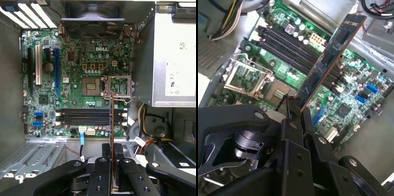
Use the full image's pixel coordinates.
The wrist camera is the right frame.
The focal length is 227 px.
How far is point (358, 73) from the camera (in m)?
0.36
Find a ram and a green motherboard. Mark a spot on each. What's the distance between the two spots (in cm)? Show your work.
Ram: at (330, 59), depth: about 14.6 cm
Green motherboard: at (357, 82), depth: about 37.2 cm
Gap across the image: about 9.1 cm
Depth gap = 37.2 - 14.6 = 22.6 cm
Straight-line distance = sqrt(gap across the image^2 + depth gap^2) = sqrt(9.1^2 + 22.6^2) = 24.4 cm
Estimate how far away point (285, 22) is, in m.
0.32
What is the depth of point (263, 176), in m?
0.08
